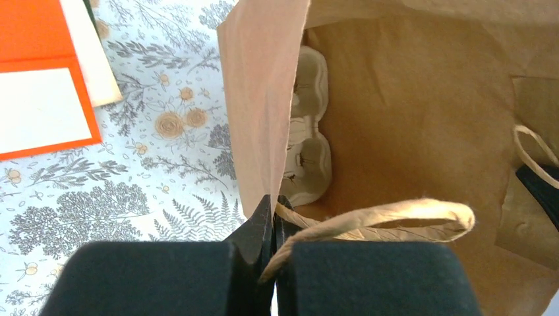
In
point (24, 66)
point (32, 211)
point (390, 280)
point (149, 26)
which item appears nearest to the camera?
point (390, 280)

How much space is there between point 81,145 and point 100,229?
0.376 feet

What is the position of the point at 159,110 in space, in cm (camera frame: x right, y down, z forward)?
(-17.9, -7.5, 41.6)

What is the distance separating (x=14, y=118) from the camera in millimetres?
334

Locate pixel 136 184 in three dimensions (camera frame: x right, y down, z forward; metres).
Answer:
(-0.205, 0.032, 0.399)

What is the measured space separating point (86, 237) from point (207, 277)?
43.1cm

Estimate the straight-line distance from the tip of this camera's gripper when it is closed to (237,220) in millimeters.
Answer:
323

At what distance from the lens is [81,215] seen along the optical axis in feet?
1.215

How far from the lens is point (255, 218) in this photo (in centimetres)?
10.5

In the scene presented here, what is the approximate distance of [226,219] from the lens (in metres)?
0.448

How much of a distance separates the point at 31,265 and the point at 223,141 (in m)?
0.290

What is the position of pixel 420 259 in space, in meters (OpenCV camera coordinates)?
(0.016, 0.011, 0.032)

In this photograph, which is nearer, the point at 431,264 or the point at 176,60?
the point at 431,264

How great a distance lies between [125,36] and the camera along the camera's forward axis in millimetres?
403

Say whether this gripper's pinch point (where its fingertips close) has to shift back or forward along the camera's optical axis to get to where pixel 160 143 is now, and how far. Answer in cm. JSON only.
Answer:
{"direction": "forward", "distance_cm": 26.5}

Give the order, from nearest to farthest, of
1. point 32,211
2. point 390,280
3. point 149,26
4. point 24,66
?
point 390,280
point 24,66
point 32,211
point 149,26

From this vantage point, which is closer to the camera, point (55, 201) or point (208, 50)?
point (55, 201)

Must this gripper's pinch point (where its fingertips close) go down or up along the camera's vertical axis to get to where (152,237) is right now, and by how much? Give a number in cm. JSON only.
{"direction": "down", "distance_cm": 9.1}

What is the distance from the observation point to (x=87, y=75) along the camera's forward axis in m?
0.363

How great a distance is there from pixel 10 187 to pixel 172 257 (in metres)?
0.445

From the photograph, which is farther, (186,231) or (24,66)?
(186,231)

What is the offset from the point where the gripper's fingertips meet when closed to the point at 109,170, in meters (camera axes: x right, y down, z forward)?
(-0.233, -0.005, 0.237)

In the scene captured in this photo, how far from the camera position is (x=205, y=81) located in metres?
0.446

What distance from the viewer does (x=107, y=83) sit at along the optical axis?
0.377 m

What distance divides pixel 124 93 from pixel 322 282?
1.462ft

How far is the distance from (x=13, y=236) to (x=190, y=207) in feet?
0.686

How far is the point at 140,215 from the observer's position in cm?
39.9
